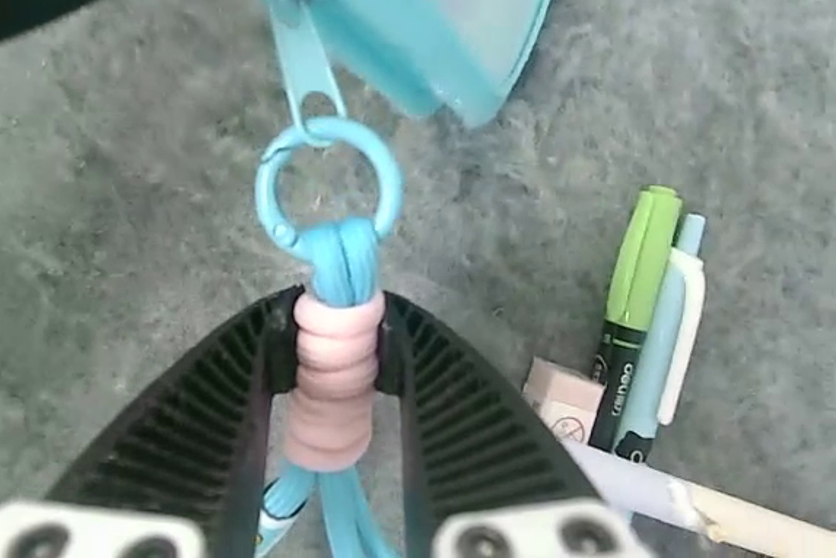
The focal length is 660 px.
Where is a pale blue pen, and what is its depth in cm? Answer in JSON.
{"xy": [668, 342], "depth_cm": 18.4}
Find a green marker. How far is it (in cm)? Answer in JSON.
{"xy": [633, 288], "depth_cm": 18.5}
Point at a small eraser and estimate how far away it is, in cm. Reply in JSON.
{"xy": [565, 398], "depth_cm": 17.7}
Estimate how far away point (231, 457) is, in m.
0.09
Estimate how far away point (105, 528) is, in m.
0.07
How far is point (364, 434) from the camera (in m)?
0.13
